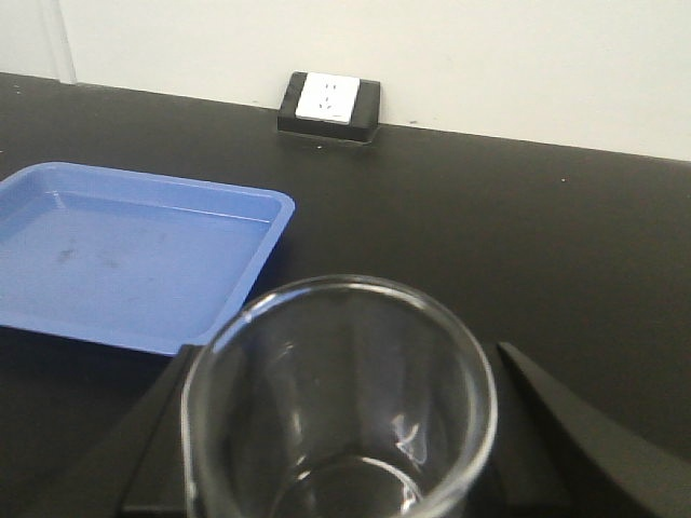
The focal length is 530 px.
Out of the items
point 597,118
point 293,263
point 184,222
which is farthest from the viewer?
point 597,118

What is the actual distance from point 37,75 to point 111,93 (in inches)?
7.19

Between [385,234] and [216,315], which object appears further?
[385,234]

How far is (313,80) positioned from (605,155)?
462 millimetres

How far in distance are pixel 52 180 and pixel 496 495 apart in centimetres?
65.9

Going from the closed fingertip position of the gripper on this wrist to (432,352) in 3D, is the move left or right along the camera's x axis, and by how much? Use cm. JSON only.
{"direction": "right", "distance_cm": 1.8}

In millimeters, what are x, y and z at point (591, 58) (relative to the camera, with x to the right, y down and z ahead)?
(351, -260, 766)

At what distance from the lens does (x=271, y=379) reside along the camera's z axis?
11.5 cm

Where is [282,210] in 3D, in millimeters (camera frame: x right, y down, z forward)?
(-67, -32, 576)

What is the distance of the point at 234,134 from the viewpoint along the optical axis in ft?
2.698

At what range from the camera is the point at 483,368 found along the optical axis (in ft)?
0.331

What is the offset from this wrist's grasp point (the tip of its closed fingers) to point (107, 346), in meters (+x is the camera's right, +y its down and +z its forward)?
(-0.193, 0.057, 0.317)

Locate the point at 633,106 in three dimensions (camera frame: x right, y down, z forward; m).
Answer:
(0.421, -0.197, 0.784)

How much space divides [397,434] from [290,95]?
781 millimetres

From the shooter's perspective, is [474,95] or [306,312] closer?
[306,312]

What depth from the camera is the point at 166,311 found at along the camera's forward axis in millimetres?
474

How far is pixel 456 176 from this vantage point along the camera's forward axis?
2.394 feet

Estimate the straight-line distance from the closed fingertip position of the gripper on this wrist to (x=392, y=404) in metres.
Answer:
0.013

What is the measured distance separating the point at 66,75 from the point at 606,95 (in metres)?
0.918

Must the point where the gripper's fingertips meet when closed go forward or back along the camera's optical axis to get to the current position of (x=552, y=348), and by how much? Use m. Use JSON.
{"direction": "forward", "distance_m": 0.338}

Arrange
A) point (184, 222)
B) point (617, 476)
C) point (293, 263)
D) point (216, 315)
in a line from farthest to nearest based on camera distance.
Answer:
point (184, 222) → point (293, 263) → point (216, 315) → point (617, 476)

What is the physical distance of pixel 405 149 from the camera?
0.803 m

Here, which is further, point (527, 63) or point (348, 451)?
point (527, 63)

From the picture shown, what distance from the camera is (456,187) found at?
0.705 metres

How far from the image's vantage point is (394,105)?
872 mm

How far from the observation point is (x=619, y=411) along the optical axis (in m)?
0.404

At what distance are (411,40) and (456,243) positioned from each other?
383mm
